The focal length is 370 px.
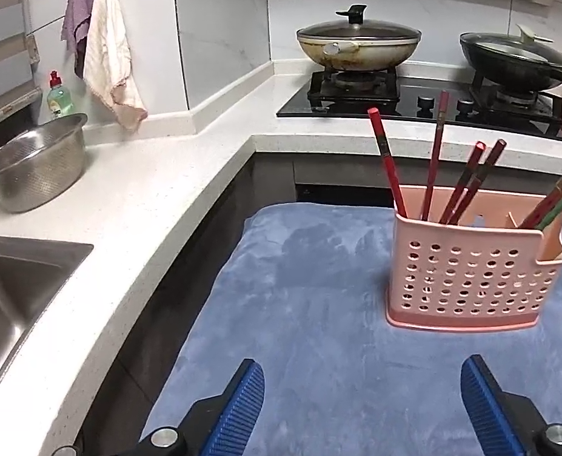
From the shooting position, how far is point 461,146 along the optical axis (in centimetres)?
64.5

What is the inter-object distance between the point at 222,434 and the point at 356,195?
0.736 metres

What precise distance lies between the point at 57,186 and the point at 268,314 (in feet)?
1.713

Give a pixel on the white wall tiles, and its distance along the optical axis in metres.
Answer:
(220, 20), 0.829 metres

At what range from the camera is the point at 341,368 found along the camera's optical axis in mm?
357

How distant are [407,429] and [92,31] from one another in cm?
88.0

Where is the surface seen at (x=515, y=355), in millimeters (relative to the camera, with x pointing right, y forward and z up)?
(247, 324, -136)

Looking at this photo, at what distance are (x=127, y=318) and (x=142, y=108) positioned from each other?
0.537 metres

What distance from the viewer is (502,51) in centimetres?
69.6

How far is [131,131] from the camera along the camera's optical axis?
81.7 cm

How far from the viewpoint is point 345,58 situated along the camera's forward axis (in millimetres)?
806

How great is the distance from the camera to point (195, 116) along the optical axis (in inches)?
30.38

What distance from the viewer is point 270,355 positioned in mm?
383

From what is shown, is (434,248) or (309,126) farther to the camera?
(309,126)

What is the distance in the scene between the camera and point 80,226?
54.1cm

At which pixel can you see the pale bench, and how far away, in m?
(146, 197), 0.585 m

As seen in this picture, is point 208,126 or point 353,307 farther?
point 208,126

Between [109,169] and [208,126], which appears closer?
[109,169]

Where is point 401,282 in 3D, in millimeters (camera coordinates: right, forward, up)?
(118, 353, -54)
